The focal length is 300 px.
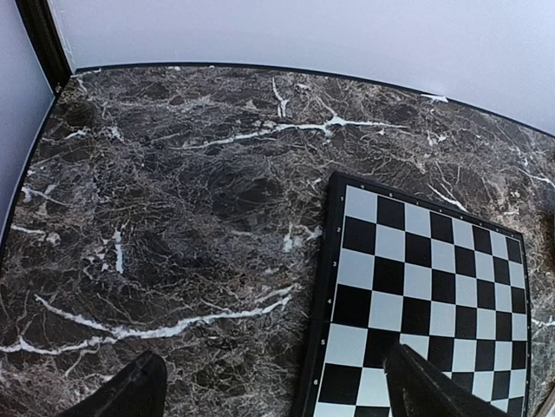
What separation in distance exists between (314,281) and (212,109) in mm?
213

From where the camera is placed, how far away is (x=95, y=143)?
0.276m

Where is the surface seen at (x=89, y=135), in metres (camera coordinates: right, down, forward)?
(-0.199, -0.082, 0.280)

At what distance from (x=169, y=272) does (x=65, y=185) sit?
5.72 inches

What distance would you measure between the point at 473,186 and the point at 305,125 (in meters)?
0.238

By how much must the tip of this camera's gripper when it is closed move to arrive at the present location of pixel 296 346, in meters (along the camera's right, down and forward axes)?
(0.018, 0.055, 0.129)

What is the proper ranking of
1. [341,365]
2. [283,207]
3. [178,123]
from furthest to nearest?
[178,123]
[283,207]
[341,365]

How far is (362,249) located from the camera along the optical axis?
0.819 ft

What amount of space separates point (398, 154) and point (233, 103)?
0.666 feet

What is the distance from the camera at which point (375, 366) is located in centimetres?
20.5

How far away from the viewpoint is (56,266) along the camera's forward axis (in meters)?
0.216

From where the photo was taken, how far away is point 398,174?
0.316 m

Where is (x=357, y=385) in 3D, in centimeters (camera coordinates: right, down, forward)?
(6.8, 13.6, 19.7)

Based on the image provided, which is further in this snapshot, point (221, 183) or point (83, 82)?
point (83, 82)

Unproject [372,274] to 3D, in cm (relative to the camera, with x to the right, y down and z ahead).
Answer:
(8.7, 5.5, 24.0)

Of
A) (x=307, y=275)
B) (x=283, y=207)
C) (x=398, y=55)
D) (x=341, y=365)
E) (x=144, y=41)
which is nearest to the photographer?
(x=341, y=365)

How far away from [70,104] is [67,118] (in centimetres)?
2.5

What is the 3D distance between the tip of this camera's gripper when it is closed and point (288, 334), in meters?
0.141

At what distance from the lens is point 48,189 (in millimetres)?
245

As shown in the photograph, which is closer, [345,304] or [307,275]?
[345,304]

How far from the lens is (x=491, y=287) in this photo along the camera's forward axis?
251 mm

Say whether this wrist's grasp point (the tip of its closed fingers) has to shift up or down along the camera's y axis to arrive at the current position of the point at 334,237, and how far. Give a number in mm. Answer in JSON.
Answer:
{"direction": "up", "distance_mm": 30}

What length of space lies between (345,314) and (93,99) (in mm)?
361

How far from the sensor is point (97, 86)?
31.3 cm

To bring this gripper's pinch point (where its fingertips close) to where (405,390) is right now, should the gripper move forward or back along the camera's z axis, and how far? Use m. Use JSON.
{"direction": "back", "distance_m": 0.017}

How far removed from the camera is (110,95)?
0.309m

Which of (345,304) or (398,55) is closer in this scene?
(345,304)
